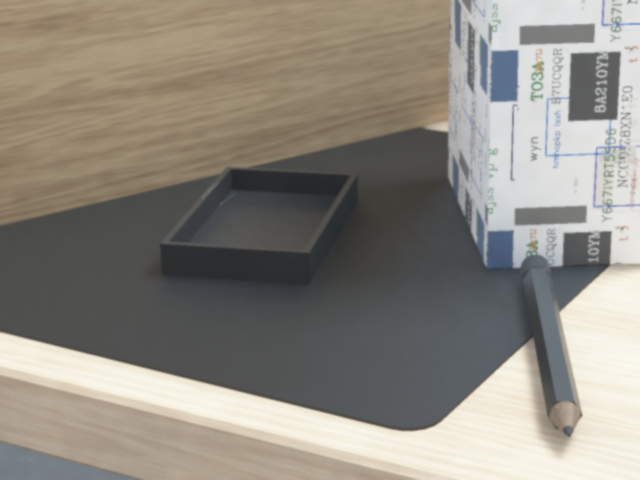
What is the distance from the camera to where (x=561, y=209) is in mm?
581

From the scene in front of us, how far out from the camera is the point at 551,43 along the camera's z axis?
55.9cm

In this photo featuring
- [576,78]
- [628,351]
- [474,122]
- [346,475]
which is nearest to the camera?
[346,475]

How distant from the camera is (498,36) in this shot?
1.826 feet

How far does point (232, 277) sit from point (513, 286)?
0.103m

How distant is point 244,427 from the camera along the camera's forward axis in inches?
18.78

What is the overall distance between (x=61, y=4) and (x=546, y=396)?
0.271 metres

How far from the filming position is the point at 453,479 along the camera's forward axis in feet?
1.462

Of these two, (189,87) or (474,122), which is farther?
(189,87)

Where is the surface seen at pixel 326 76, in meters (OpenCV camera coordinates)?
(0.003, -0.074, 0.720)

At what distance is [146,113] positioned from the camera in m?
0.669

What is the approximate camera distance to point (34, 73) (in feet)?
2.076

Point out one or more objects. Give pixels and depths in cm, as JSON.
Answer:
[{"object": "pencil", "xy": [550, 345], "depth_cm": 50.1}]

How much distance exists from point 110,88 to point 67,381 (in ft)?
0.599

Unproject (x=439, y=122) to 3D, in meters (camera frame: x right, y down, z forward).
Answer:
(0.058, -0.057, 0.773)

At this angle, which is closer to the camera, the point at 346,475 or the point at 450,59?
the point at 346,475

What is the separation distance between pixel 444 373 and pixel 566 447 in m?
0.058

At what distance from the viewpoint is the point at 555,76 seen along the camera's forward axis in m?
0.563
